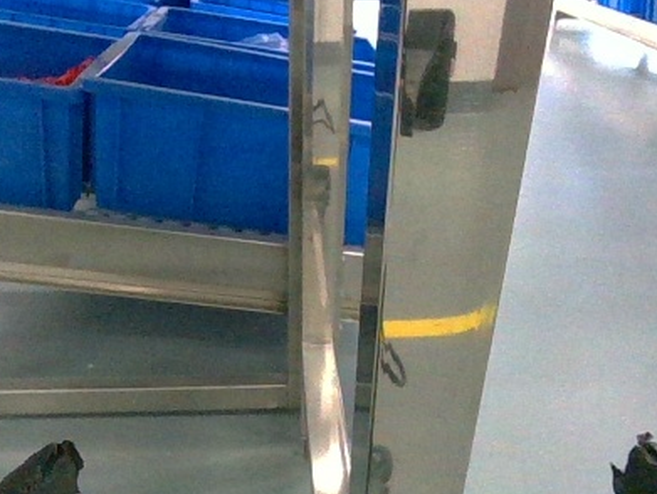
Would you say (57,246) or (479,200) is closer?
(479,200)

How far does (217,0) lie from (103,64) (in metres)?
1.054

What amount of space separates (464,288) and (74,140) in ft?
2.437

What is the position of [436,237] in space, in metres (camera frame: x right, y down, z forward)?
(0.032, -0.002, 0.206)

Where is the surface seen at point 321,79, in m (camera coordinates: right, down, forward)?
(-0.008, -0.171, 0.705)

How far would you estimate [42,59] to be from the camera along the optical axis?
108.3 cm

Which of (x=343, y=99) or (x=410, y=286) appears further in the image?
(x=343, y=99)

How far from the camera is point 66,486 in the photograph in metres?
0.095

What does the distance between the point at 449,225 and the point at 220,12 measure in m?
1.565

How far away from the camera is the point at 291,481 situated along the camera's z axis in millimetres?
855

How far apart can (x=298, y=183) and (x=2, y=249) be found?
0.396m

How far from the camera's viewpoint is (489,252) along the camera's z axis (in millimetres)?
209

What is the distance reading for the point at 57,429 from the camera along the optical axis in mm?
911

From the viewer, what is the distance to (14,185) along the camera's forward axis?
0.854 metres

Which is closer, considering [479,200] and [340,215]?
[479,200]

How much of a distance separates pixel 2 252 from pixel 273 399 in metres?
0.411

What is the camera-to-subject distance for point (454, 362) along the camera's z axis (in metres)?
0.226

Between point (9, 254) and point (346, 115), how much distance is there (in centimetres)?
47.2

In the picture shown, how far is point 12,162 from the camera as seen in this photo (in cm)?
84.0

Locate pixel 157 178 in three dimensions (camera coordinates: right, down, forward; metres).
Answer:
(-0.225, -0.089, 0.875)

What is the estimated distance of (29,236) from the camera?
2.732ft
